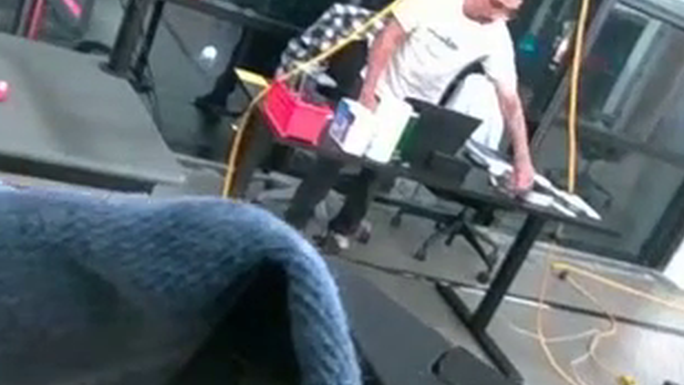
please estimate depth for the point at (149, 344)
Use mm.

around 88 millimeters

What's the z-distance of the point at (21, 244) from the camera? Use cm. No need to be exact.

around 9 centimeters

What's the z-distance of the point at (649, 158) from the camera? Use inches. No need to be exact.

around 199 inches

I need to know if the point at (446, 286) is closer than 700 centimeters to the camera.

yep

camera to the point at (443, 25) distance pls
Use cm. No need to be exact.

around 287 centimeters

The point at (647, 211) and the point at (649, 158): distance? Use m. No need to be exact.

around 0.43 meters

